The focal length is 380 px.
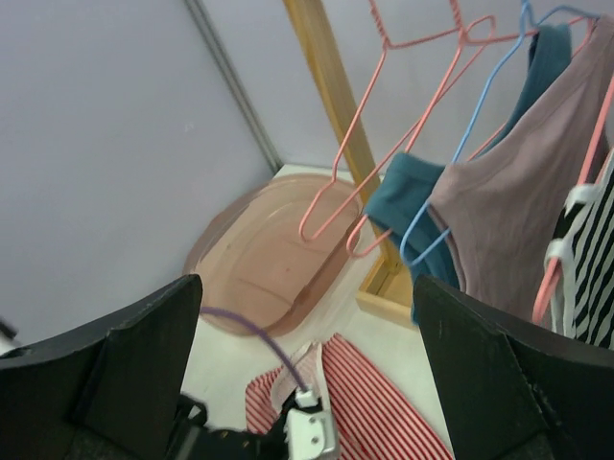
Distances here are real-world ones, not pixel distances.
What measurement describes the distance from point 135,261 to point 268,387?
491 mm

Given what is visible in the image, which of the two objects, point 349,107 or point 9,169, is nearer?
point 349,107

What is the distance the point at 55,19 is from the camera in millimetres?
691

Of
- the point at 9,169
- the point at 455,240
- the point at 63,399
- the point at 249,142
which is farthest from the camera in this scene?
the point at 249,142

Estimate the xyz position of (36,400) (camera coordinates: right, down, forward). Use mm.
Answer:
(-45, 27, 60)

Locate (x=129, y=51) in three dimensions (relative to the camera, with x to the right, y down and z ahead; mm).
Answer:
(-393, -395, 803)

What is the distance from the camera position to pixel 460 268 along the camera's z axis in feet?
1.21

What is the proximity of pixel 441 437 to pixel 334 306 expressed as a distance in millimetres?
306

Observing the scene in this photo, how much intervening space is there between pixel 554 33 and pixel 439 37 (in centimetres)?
30.1

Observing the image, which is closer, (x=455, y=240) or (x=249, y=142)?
(x=455, y=240)

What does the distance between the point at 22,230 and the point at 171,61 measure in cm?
48.8

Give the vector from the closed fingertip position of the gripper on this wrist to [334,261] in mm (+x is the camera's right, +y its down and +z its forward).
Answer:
(49, 35, 604)

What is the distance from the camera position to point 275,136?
44.31 inches

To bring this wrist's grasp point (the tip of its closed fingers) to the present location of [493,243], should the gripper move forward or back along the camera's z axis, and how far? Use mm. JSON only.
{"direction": "forward", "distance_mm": 223}

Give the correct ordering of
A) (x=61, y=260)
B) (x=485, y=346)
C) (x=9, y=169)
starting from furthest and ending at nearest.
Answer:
(x=61, y=260)
(x=9, y=169)
(x=485, y=346)

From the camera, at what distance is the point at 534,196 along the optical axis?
0.39 metres

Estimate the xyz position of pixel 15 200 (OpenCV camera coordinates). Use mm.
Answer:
(-561, -63, 705)

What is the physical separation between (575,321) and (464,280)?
9.7 cm

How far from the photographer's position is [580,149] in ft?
1.35

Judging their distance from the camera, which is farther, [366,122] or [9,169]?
[366,122]

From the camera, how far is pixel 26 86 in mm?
680

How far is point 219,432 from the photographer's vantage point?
1.114ft

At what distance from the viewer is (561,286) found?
264 millimetres

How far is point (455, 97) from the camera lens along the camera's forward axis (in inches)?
28.47

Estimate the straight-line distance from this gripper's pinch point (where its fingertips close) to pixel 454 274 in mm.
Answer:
311

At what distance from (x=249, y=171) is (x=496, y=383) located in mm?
1111

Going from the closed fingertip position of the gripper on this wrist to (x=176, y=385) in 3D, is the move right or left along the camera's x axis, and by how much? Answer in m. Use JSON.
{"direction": "left", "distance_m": 0.042}
